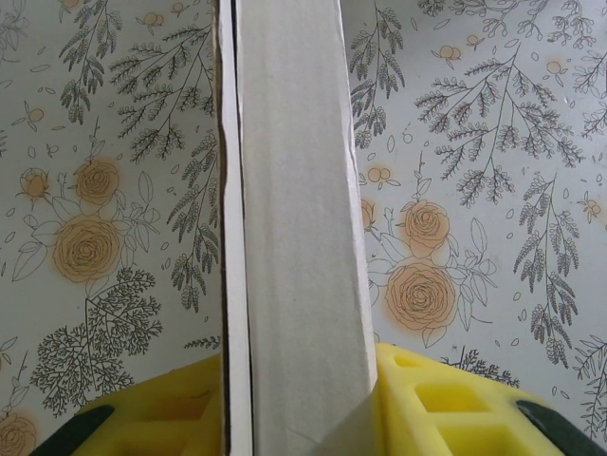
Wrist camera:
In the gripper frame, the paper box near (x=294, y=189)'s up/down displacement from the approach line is 4.5 cm up.
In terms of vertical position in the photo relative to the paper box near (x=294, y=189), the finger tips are further down.
